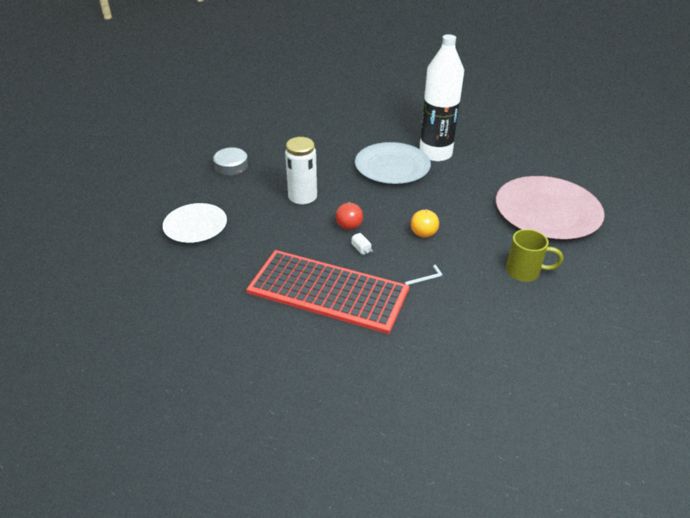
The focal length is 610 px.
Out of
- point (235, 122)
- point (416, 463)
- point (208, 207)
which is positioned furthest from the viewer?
point (235, 122)

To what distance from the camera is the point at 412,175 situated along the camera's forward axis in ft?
5.075

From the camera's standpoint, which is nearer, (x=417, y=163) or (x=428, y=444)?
(x=428, y=444)

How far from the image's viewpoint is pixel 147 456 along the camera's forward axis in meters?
0.964

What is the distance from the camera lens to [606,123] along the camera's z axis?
5.801 feet

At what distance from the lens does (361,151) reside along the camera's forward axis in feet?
5.293

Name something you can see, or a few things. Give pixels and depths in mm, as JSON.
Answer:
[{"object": "keyboard", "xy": [330, 291], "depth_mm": 1225}, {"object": "plate", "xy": [392, 162], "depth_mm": 1597}]

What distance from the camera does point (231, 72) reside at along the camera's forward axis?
2010mm

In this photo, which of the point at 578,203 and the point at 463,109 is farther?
the point at 463,109

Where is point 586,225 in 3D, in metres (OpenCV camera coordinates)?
(0.549, -0.076, 1.390)

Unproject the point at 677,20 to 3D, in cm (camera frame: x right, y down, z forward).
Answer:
(128.9, -92.4, 237.7)

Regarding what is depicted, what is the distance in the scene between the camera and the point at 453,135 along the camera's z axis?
158.4cm

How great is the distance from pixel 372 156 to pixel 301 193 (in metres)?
0.273

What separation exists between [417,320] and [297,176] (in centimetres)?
45.4

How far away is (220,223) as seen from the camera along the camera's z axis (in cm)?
138.9

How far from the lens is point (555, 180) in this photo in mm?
1515

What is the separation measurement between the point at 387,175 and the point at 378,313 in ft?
1.616

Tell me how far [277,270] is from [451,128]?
62.1 cm
